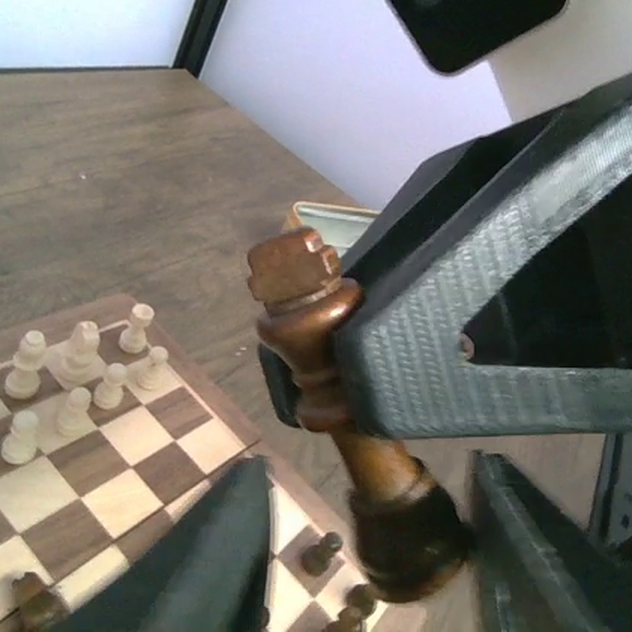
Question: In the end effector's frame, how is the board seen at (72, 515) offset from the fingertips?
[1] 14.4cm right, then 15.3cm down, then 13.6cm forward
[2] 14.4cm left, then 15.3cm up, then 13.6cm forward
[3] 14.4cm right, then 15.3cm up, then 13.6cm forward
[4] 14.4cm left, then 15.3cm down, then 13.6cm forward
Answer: 4

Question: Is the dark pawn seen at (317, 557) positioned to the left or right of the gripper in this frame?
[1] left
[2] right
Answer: 1

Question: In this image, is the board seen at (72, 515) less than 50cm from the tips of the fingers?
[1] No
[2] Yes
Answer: 2

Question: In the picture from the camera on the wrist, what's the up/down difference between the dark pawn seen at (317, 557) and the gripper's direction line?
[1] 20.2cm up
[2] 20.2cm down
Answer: 2

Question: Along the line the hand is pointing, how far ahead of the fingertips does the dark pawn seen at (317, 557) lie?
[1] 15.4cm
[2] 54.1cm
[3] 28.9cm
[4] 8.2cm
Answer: 1

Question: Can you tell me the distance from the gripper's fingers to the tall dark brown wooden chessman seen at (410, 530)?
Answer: 1.5cm.

